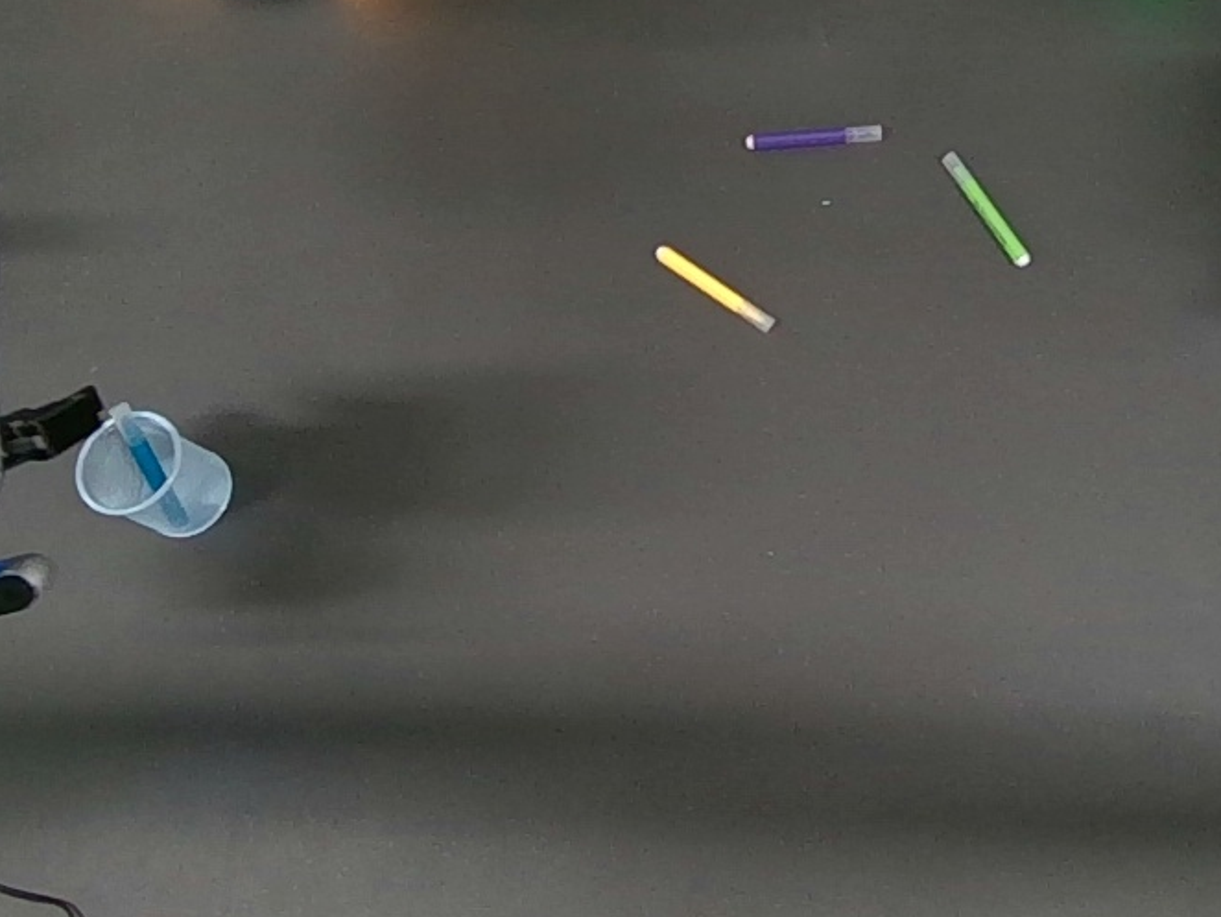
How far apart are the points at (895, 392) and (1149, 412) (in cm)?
22.5
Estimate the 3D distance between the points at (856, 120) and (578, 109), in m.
0.28
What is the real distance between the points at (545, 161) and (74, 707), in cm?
63.4
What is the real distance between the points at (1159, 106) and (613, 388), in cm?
59.5
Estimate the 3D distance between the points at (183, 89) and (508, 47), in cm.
33.4
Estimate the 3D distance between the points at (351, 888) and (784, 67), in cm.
83.1
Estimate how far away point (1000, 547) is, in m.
1.03
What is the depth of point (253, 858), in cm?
97.1
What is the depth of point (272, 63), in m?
1.24
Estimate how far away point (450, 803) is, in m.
0.98
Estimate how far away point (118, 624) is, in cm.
103.8
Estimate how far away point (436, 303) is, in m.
1.14
